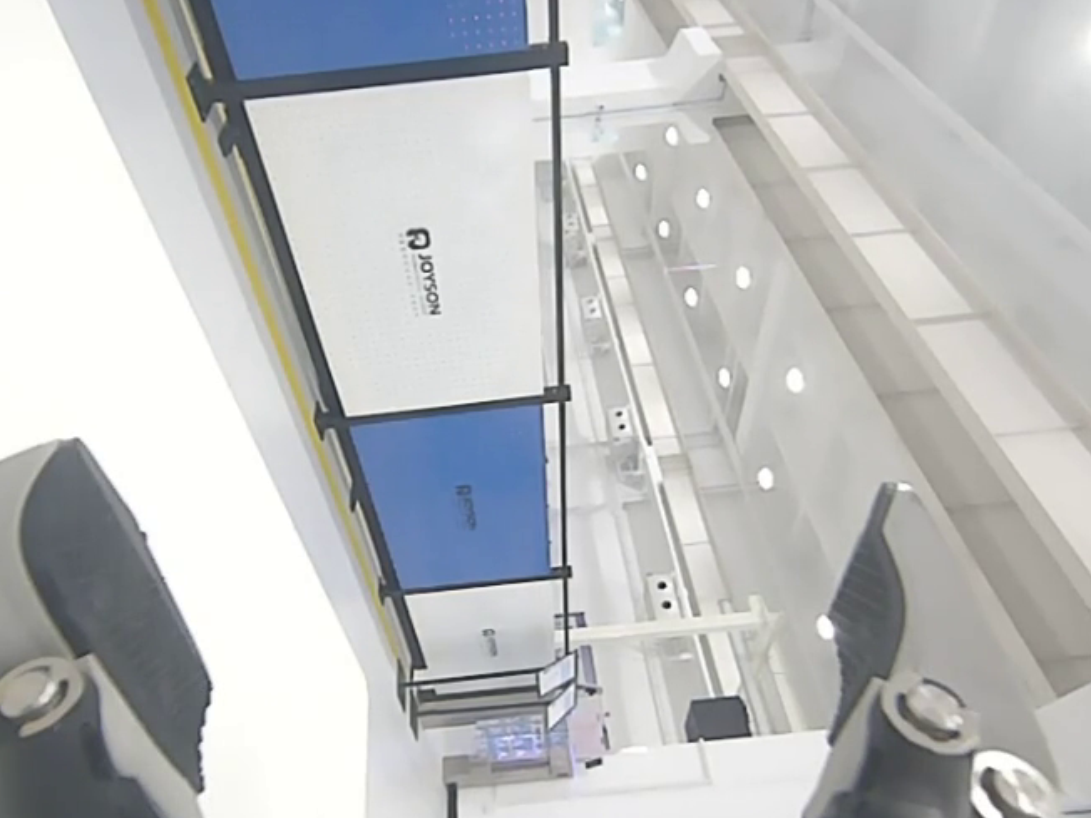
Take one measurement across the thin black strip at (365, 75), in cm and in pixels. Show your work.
Actual size ≈ 99.0 cm
Opposite edges: (214, 93), (567, 53)
Size in the image = √((567 - 214)² + (93 - 53)²) = 355 px
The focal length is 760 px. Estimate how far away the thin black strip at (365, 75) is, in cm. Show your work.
Distance = focal length × actual size / size in the image = 760 × 99.0 / 355 = 211.9 cm
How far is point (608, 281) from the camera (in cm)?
675.4
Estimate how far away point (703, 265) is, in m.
6.329
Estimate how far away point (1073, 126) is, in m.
3.810
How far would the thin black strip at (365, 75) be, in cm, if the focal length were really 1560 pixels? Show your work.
Distance = focal length × actual size / size in the image = 1560 × 99.0 / 355 = 435.0 cm
